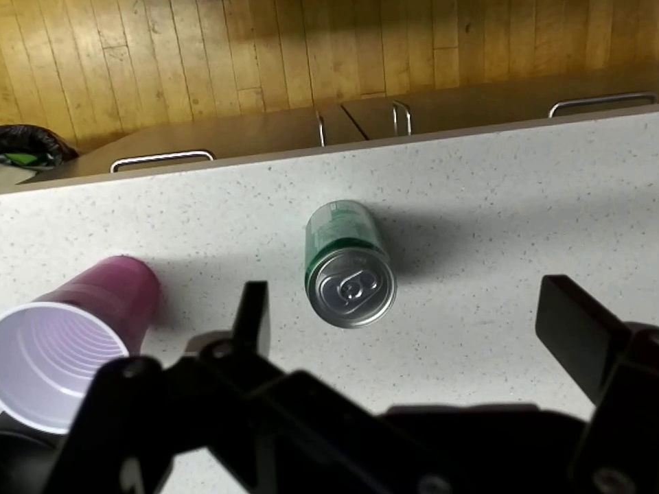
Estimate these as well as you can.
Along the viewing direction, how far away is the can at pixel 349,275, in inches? around 11.6 inches
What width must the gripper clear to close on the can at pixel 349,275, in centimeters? around 5.0 centimeters
